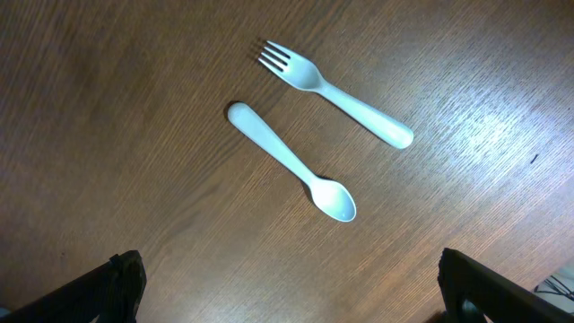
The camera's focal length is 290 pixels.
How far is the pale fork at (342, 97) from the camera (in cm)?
26.5
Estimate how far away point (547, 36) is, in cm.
25.0
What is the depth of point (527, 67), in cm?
25.9
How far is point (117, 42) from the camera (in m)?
0.245
